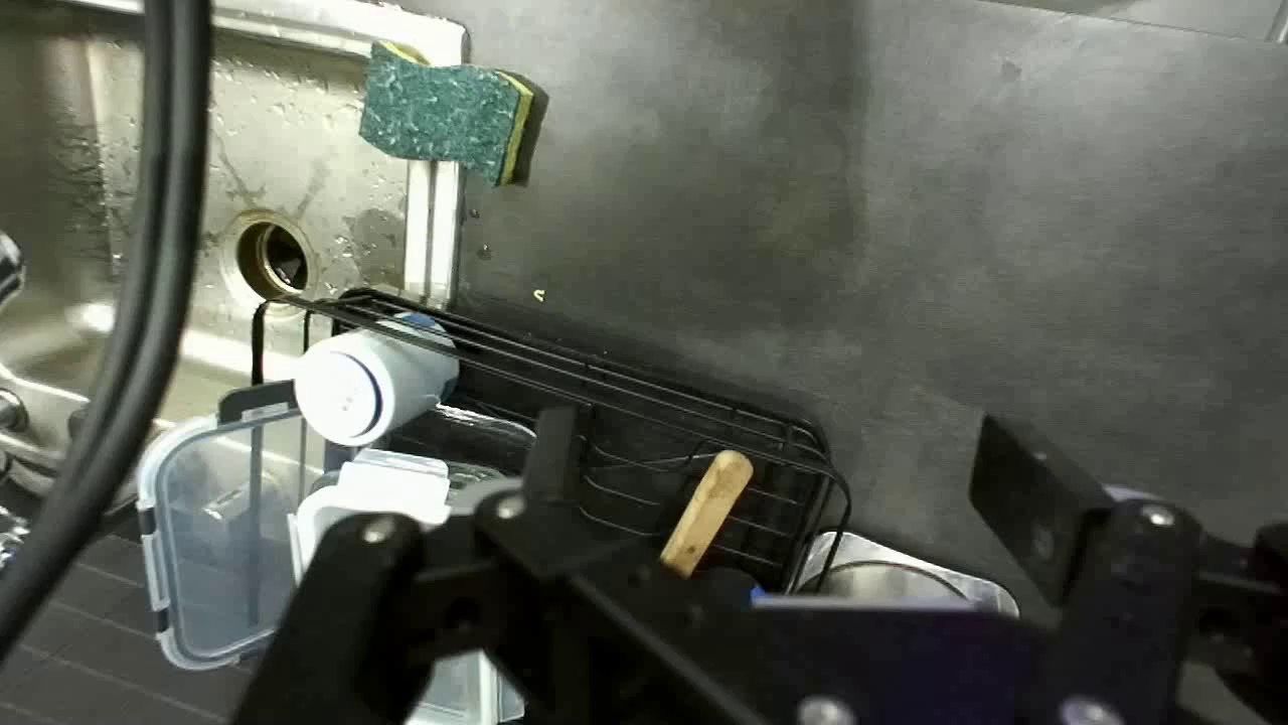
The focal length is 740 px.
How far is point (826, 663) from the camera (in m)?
0.078
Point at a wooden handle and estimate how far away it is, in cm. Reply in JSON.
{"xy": [708, 512], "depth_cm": 50.4}
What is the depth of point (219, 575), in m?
0.541
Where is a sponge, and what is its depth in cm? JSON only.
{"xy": [444, 114], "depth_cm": 50.4}
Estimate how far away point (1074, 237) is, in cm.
46.1
